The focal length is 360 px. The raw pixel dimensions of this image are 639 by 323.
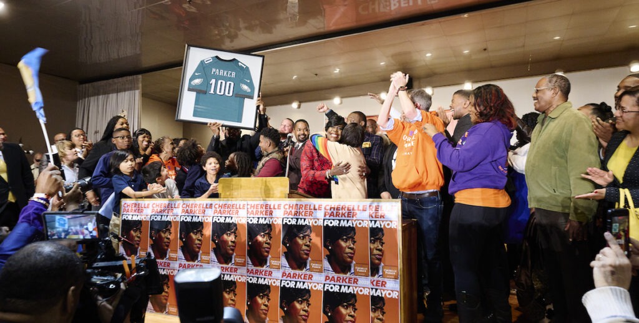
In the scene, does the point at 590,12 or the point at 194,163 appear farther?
the point at 590,12

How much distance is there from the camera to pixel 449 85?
851 cm

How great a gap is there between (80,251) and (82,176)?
278cm

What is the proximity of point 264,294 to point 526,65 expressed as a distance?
786 centimetres

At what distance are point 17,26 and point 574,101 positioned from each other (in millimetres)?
10742

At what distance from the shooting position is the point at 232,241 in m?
2.76

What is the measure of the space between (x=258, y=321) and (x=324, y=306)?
0.55 metres

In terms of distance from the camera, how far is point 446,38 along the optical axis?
6.62 metres

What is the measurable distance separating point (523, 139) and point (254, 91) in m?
2.47

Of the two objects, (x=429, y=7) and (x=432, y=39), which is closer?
(x=429, y=7)

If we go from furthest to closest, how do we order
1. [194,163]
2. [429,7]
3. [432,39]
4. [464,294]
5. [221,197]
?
[432,39]
[429,7]
[194,163]
[221,197]
[464,294]

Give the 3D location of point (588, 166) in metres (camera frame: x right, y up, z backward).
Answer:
(1.61, -0.03, -2.16)

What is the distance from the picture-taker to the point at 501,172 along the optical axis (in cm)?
230

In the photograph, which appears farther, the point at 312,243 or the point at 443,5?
the point at 443,5

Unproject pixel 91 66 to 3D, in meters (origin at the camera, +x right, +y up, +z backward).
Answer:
(-5.45, 2.27, -8.60)

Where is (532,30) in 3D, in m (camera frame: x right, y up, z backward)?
(3.74, 2.30, -6.32)

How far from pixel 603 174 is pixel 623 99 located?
470 mm

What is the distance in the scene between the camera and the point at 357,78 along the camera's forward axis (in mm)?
8969

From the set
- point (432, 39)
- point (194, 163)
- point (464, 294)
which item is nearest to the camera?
point (464, 294)

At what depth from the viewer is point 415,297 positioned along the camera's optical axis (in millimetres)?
2455

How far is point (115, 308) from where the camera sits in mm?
1416

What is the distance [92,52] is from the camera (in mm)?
7648

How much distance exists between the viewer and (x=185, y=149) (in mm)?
4711
